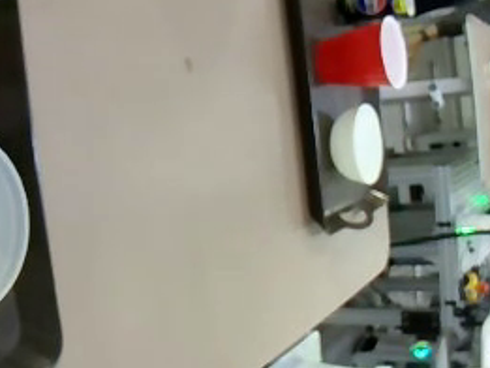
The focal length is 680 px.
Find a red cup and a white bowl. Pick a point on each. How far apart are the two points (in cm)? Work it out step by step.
Red cup: at (365, 57), depth ≈ 89.7 cm
White bowl: at (357, 138), depth ≈ 92.6 cm
Gap in the image plane ≈ 10.9 cm
Depth gap = 92.6 - 89.7 = 2.9 cm
Straight-line distance = sqrt(gap in the image plane^2 + depth gap^2) = sqrt(10.9^2 + 2.9^2) = 11.3 cm
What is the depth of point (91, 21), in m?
0.56
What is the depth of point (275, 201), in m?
0.82
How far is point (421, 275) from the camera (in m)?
2.56
